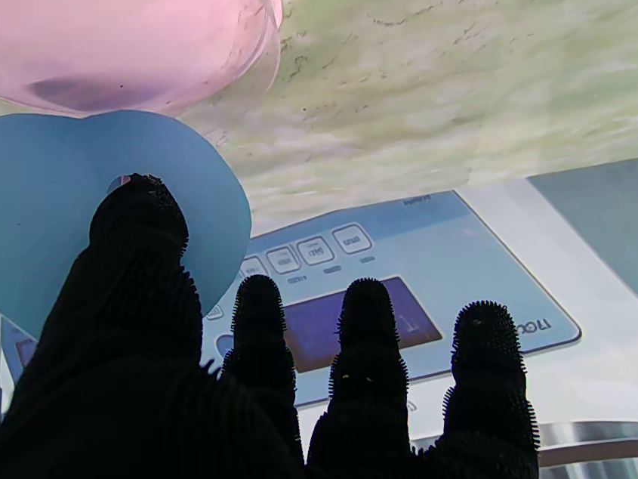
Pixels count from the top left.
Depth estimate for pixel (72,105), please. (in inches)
approximately 4.7in
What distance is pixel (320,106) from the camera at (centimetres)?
approximately 16.2cm
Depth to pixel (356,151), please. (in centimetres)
approximately 22.5cm
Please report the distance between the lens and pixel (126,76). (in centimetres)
approximately 11.1cm
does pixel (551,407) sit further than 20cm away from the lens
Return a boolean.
true
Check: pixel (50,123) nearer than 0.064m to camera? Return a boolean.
false
